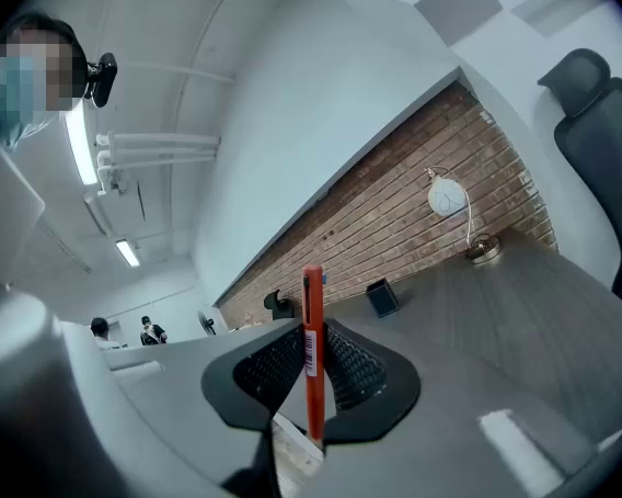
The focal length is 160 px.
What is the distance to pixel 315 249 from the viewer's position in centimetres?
122.0

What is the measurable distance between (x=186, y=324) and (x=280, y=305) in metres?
3.712

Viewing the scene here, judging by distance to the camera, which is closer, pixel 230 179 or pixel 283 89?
pixel 283 89

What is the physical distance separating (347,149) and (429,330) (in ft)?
2.652

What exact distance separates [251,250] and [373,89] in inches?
61.97

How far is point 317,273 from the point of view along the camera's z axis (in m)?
0.099

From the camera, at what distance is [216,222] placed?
6.874ft

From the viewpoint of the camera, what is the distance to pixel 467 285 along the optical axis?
1.350ft

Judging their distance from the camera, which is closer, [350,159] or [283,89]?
[350,159]

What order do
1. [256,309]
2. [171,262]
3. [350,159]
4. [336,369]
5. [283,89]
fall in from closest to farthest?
[336,369], [350,159], [283,89], [256,309], [171,262]

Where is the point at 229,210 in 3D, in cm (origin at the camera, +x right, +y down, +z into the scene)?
(-91.9, -42.9, 172.2)

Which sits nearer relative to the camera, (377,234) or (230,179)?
(377,234)

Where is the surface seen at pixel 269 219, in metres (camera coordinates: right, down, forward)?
(-0.324, -0.227, 1.267)

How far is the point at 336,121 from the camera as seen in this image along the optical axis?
0.699 m

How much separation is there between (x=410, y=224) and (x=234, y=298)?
300.0 centimetres

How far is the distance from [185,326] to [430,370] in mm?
4901

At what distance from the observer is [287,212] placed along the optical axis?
3.647 ft

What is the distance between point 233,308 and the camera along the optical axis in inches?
121.81

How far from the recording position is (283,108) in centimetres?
88.3

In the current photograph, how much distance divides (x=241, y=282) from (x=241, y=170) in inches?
64.25

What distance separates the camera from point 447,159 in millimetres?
548

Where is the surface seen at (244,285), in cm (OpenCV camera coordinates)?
(-96.8, 54.1, 231.2)

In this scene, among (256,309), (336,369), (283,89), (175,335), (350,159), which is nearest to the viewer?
(336,369)
